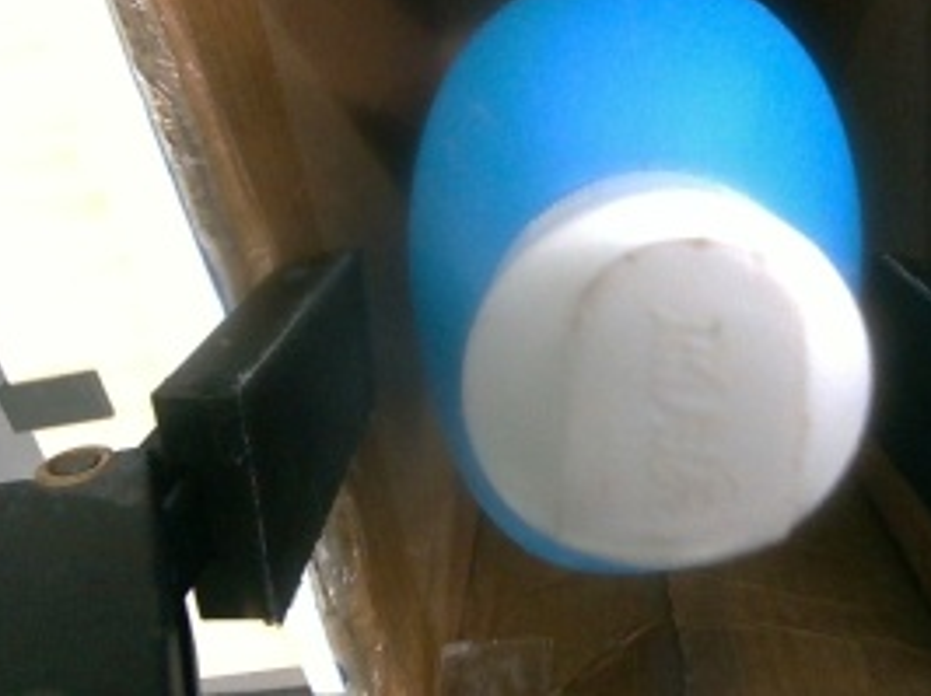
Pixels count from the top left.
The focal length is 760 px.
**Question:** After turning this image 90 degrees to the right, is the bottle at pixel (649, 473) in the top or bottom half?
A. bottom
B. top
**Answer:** A

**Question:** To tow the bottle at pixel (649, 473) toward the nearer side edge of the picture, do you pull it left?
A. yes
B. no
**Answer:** B

